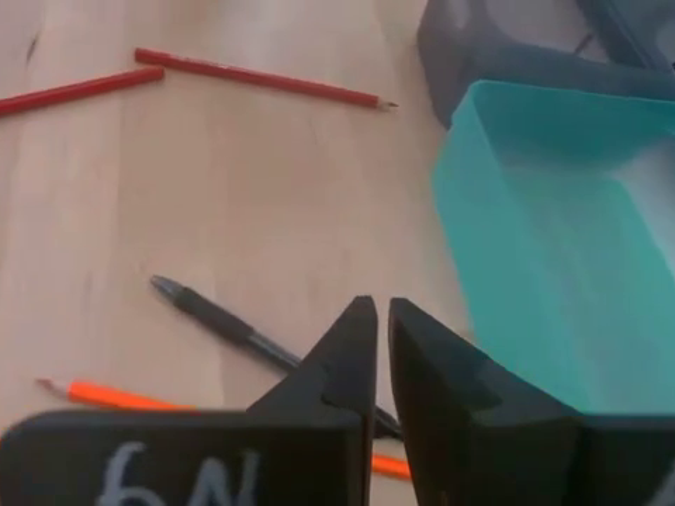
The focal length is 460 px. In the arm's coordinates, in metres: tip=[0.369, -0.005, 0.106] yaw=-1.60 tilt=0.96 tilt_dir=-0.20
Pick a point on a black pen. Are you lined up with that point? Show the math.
Black pen: pixel (218, 321)
Where the gripper would land, going straight down: (296, 430)
Offset right in the picture ≈ -0.040 m
Offset up in the picture ≈ 0.047 m
Picture right, in the arm's axes = (cos(yaw), sin(yaw)) = (cos(-1.60), sin(-1.60)) = (-0.029, -1.000)
Picture up, in the arm's axes = (-sin(yaw), cos(yaw)) = (1.000, -0.029)
Move = offset right × picture right + offset up × picture up = -0.040 × (-0.029, -1.000) + 0.047 × (1.000, -0.029) = (0.048, 0.039) m
Target = tip + move = (0.369, -0.005) + (0.048, 0.039) = (0.417, 0.034) m
Distance to move = √(0.048² + 0.039²) = 0.062 m
Lined up (within 0.02 m)? 0.062 ≥ 0.02, so no
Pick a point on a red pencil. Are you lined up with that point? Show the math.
Red pencil: pixel (149, 56)
Where the gripper would land, going straight down: (296, 430)
Offset right in the picture ≈ -0.107 m
Offset up in the picture ≈ 0.214 m
Picture right, in the arm's axes = (cos(yaw), sin(yaw)) = (cos(-1.60), sin(-1.60)) = (-0.029, -1.000)
Picture up, in the arm's axes = (-sin(yaw), cos(yaw)) = (1.000, -0.029)
Move = offset right × picture right + offset up × picture up = -0.107 × (-0.029, -1.000) + 0.214 × (1.000, -0.029) = (0.217, 0.101) m
Target = tip + move = (0.369, -0.005) + (0.217, 0.101) = (0.586, 0.096) m
Distance to move = √(0.217² + 0.101²) = 0.239 m
Lined up (within 0.02 m)? 0.239 ≥ 0.02, so no
